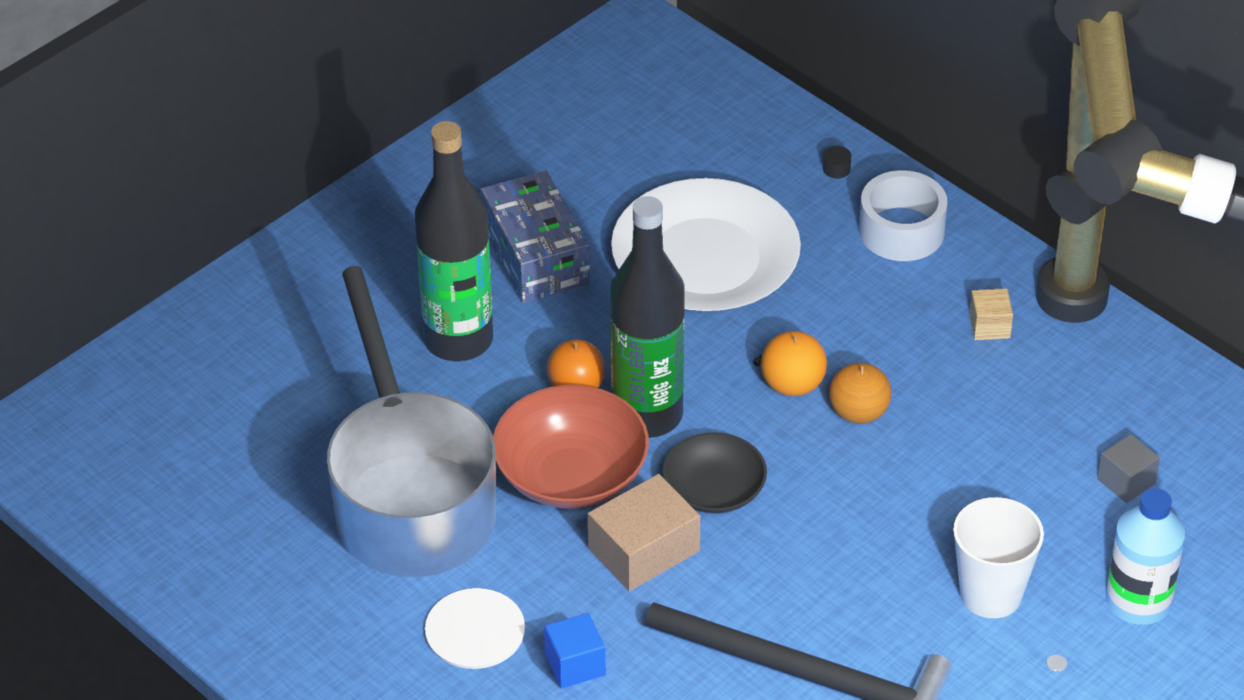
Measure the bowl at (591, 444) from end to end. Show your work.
Actual size ≈ 15.7 cm
Opposite edges: (496, 451), (647, 441)
Size in the image = √((647 - 496)² + (451 - 441)²) = 151 px
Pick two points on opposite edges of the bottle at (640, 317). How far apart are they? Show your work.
Actual size ≈ 7.4 cm
Opposite edges: (610, 317), (683, 317)
Size in the image = 683 - 610 = 73 px
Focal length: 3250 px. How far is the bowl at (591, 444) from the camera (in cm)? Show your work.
Distance from the camera = focal length × actual size / size in the image = 3250 × 15.7 / 151 = 337.9 cm
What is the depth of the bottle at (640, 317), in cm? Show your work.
Distance from the camera = focal length × actual size / size in the image = 3250 × 7.4 / 73 = 329.5 cm
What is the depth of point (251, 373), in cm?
348.7
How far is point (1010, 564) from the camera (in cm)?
317.2
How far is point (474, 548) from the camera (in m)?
3.30
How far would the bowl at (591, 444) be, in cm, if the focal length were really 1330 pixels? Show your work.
Distance from the camera = focal length × actual size / size in the image = 1330 × 15.7 / 151 = 138.3 cm
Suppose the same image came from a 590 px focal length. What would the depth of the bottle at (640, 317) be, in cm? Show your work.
Distance from the camera = focal length × actual size / size in the image = 590 × 7.4 / 73 = 59.8 cm
